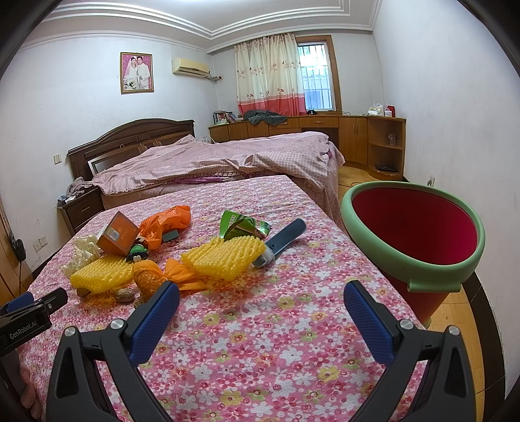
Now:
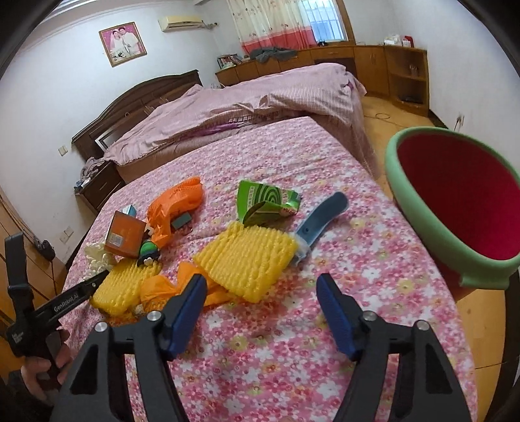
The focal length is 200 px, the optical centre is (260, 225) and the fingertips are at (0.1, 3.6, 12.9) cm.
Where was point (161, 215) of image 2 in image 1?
[157, 223]
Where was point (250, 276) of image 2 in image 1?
[228, 259]
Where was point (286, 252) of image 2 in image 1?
[256, 248]
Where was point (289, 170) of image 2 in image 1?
[263, 210]
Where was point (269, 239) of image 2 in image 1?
[244, 240]
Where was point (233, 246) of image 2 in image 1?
[214, 248]
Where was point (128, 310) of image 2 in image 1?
[109, 294]
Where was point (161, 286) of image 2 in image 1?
[152, 266]
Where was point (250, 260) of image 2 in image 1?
[229, 251]
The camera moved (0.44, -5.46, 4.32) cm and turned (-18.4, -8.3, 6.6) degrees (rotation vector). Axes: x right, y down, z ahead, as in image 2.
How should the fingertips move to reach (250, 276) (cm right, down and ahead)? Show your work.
Match in image 1: (228, 259)
Lens distortion: small
Corrected for the turn = (228, 259) rotated by (18.4, 8.3, -6.6) degrees = (258, 196)
Parallax in y = 196 - 276 = -80 px
Pixels from centre = 196 - 225 = -29 px
Depth = (focal length * move down - pixels from centre * move ahead) / parallax = (200 * (-5.46) - (-29) * 4.32) / (-80) = (-1092 - (-125.28)) / (-80) = -966.72 / (-80) = 12.1 cm
Right of the camera = (x - centre x) * depth / focal length = (250 - 260) * 12.1 / 200 = -0.6 cm
Down from the camera = (y - centre y) * depth / focal length = (276 - 225) * 12.1 / 200 = 3.1 cm
Offset = (right, down, depth) - fingertips = (-0.6, 3.1, 12.1) - (0.1, 3.6, 12.9) = (-0.7, -0.5, -0.8) cm
Between the fingers? yes
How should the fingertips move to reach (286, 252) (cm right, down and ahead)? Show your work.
Match in image 1: (256, 248)
Lens distortion: small
Corrected for the turn = (256, 248) rotated by (18.4, 8.3, -6.6) degrees = (284, 182)
Parallax in y = 182 - 252 = -70 px
Pixels from centre = 182 - 225 = -43 px
Depth = (focal length * move down - pixels from centre * move ahead) / parallax = (200 * (-5.46) - (-43) * 4.32) / (-70) = (-1092 - (-185.76)) / (-70) = -906.24 / (-70) = 12.9 cm
Right of the camera = (x - centre x) * depth / focal length = (286 - 260) * 12.9 / 200 = 1.7 cm
Down from the camera = (y - centre y) * depth / focal length = (252 - 225) * 12.9 / 200 = 1.7 cm
Offset = (right, down, depth) - fingertips = (1.7, 1.7, 12.9) - (0.1, 3.6, 12.9) = (1.6, -1.9, 0.0) cm
Between the fingers? no
